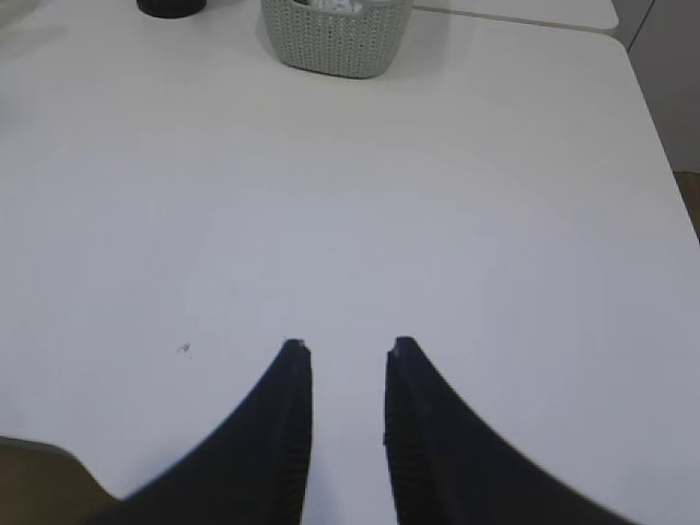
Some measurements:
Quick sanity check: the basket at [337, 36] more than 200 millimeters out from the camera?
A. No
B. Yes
B
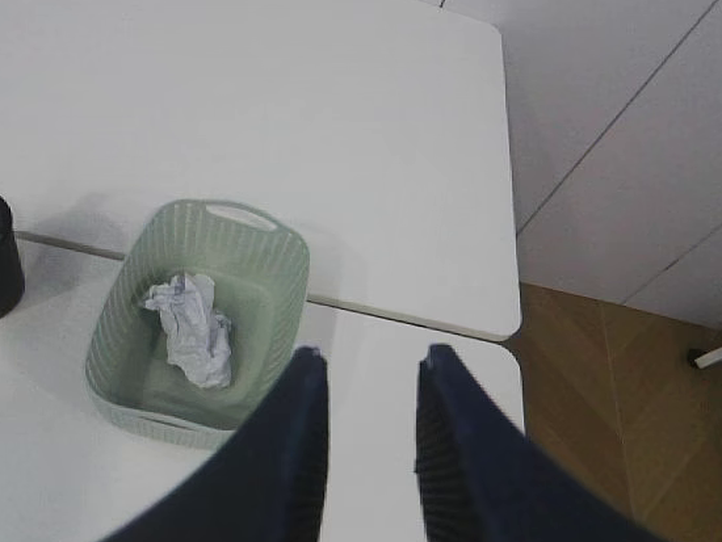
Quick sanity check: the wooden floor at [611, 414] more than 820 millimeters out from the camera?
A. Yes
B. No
A
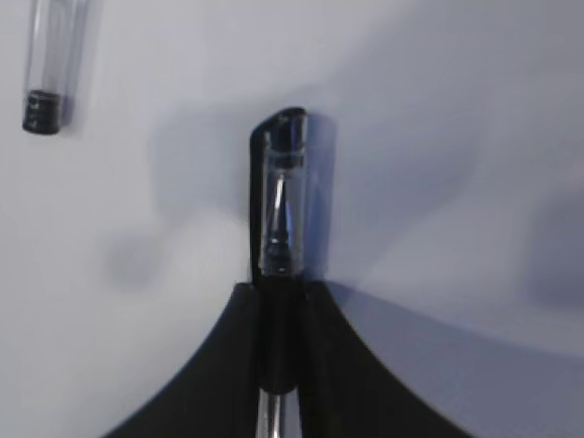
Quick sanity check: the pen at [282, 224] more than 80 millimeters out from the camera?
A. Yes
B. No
A
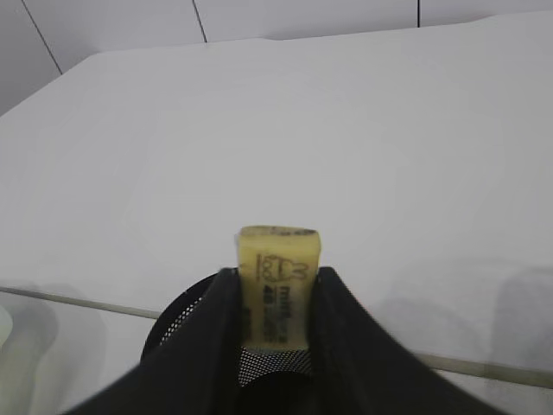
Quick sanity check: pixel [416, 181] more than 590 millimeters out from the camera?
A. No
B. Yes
A
